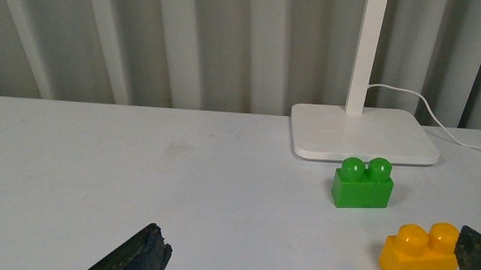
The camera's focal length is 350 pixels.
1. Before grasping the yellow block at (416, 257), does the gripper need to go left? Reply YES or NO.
NO.
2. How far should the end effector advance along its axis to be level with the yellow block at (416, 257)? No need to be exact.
Close to 6 inches.
